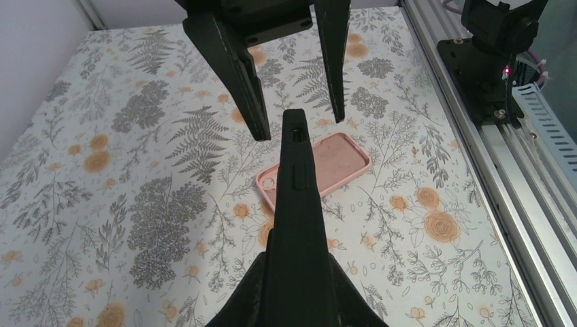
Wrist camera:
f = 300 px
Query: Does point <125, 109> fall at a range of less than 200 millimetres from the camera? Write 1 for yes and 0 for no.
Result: 0
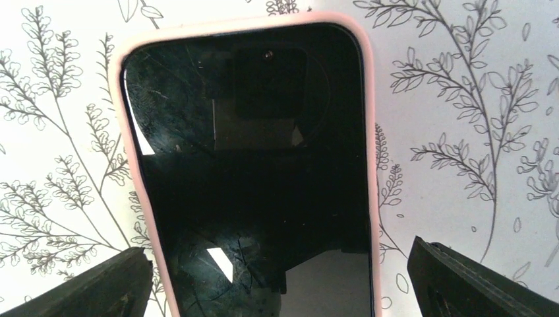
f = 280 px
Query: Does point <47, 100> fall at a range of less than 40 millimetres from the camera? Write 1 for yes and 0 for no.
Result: 0
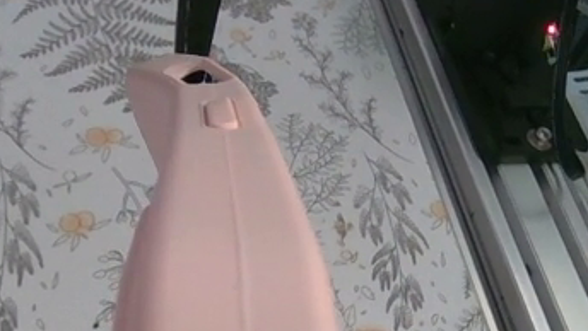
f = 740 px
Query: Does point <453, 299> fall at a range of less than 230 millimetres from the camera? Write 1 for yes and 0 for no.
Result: 0
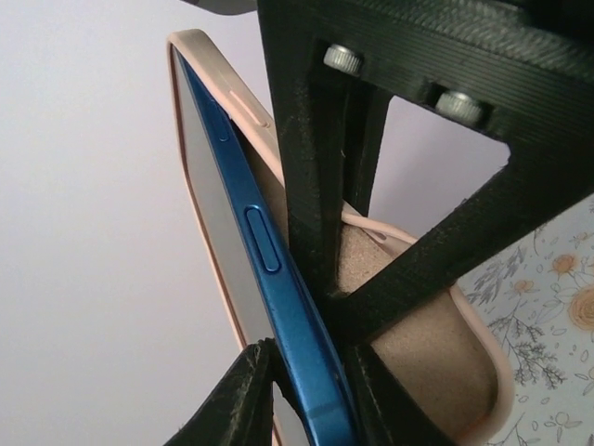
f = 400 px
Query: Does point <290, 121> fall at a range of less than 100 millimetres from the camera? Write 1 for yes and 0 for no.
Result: 1
